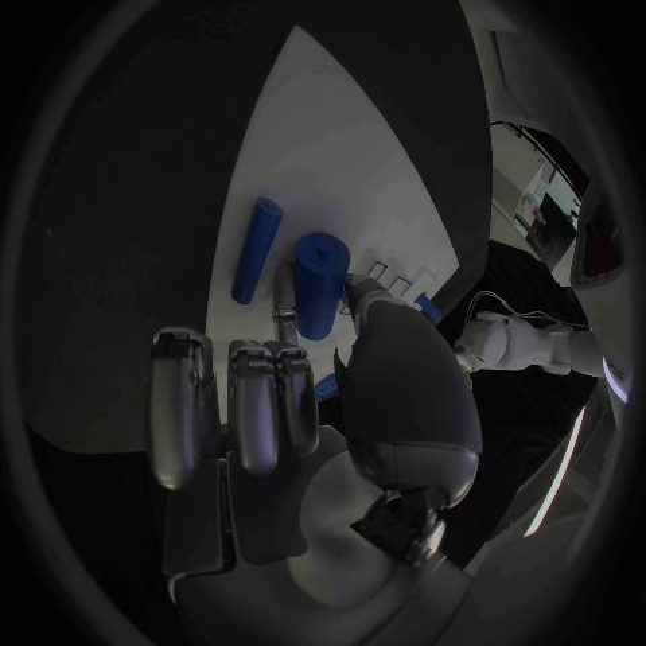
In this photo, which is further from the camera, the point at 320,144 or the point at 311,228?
the point at 311,228

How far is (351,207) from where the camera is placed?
0.106 meters

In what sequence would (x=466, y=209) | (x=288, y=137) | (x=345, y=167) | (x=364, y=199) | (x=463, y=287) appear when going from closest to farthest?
1. (x=288, y=137)
2. (x=345, y=167)
3. (x=364, y=199)
4. (x=466, y=209)
5. (x=463, y=287)

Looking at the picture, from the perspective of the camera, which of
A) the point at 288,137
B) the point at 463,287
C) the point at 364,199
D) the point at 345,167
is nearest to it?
the point at 288,137

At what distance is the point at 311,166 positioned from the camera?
7.8cm

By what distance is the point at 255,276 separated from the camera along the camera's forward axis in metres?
0.091

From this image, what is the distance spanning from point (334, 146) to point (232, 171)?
50 millimetres

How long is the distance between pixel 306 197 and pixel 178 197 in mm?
65

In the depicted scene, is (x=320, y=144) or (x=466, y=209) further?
(x=466, y=209)

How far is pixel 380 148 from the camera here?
0.271 feet

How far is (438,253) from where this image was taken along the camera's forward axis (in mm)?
207

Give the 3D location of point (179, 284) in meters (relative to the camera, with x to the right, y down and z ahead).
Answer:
(-0.084, -0.018, 0.090)

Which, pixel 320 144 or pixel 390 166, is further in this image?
pixel 390 166

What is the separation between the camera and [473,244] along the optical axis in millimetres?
257

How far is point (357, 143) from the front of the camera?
0.251 feet

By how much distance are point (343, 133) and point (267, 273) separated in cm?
8.1

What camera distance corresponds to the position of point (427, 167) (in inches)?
4.08

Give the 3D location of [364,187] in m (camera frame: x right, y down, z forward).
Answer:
(0.029, -0.067, 0.099)

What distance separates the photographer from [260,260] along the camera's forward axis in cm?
8.6

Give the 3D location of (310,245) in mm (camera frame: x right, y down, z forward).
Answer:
(-4, -36, 102)

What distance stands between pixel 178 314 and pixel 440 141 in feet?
0.699

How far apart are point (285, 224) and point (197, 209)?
48 mm

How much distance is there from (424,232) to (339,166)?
0.125m
